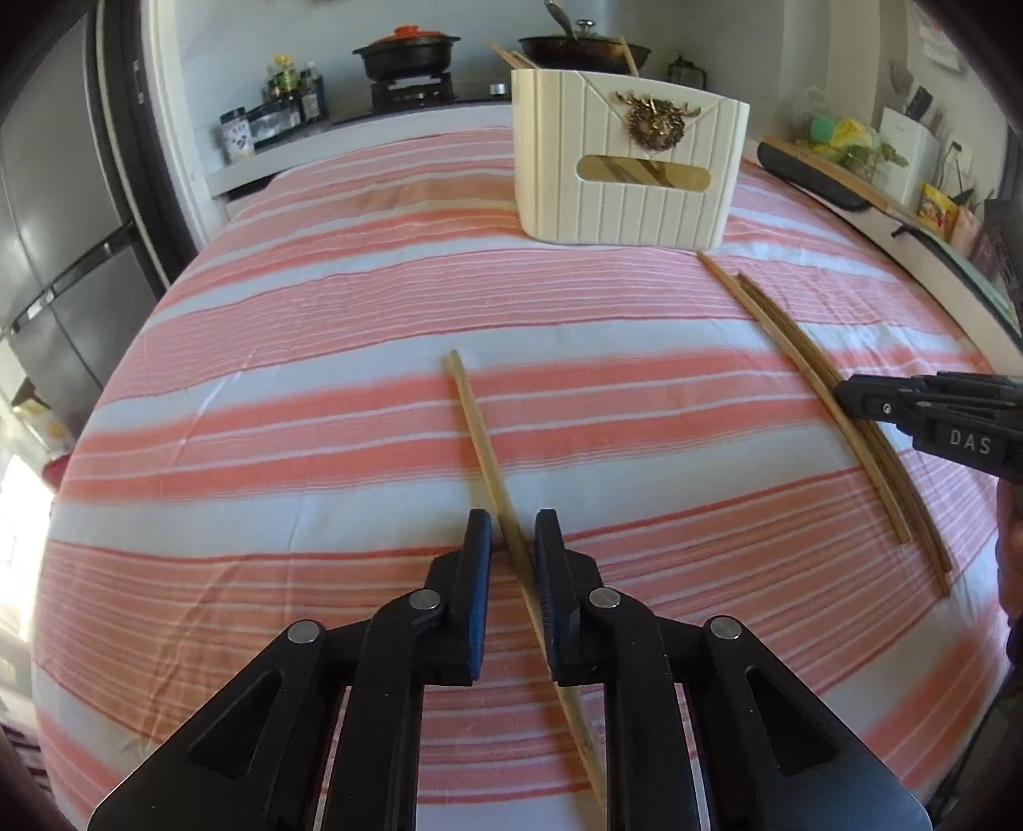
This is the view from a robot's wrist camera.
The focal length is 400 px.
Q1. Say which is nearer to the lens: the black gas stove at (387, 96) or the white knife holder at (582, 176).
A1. Of the black gas stove at (387, 96) and the white knife holder at (582, 176), nearest the camera position is the white knife holder.

